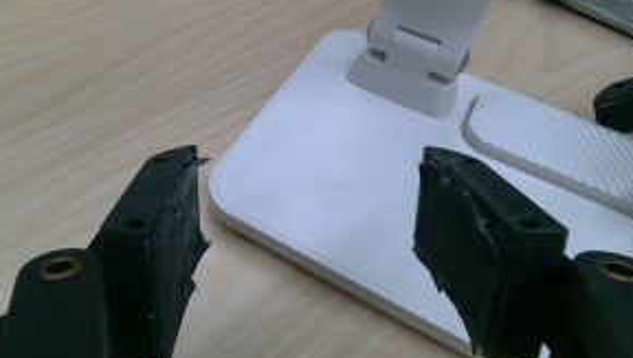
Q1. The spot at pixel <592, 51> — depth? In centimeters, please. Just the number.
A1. 28.9

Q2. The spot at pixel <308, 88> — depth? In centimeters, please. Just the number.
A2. 20.7

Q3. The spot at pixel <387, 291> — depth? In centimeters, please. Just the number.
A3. 15.4

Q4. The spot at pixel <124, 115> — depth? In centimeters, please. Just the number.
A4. 20.0

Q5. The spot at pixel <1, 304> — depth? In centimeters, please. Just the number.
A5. 14.3

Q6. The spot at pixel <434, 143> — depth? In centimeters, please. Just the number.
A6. 19.9

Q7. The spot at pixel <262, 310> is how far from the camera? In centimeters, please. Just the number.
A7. 15.7

